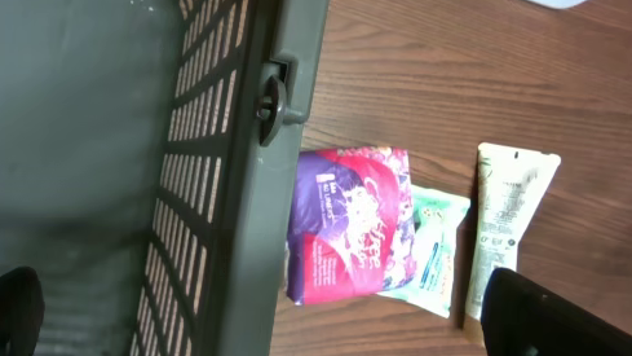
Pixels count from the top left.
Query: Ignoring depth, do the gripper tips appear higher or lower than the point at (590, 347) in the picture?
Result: Higher.
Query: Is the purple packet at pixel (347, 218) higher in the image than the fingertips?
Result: Yes.
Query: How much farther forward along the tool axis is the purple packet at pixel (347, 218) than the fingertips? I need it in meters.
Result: Approximately 0.230 meters.
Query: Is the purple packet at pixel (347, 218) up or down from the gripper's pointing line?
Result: Down.
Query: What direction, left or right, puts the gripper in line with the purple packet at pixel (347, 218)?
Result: Right.
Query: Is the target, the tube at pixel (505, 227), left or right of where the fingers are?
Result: Right.
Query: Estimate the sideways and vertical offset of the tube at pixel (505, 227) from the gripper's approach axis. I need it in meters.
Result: 0.259 meters to the right, 0.196 meters down.
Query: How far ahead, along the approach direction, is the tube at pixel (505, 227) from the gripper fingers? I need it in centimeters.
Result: Approximately 27.9 centimeters.
